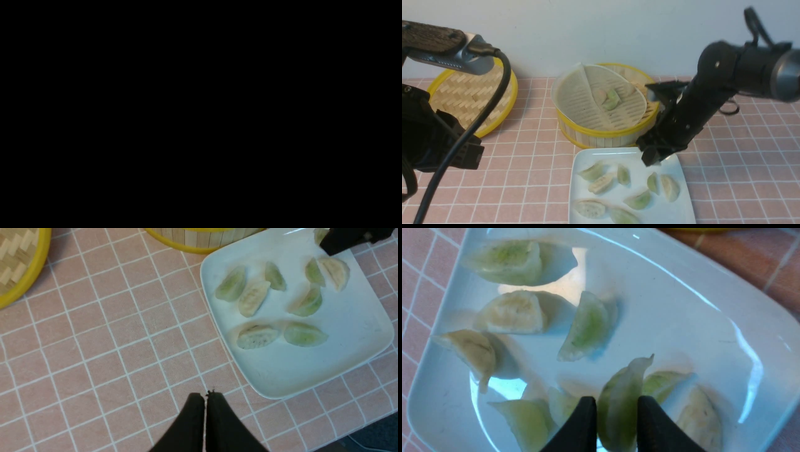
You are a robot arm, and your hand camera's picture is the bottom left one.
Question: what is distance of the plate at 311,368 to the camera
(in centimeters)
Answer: 40.8 cm or so.

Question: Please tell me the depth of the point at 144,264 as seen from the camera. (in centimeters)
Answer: Approximately 42.8 cm.

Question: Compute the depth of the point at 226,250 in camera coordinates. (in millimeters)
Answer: 417 mm or so.

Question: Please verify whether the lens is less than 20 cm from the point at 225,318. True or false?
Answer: False.

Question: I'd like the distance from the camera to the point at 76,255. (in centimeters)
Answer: Estimated at 42.3 cm.

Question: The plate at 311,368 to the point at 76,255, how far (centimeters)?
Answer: Roughly 38.5 cm.

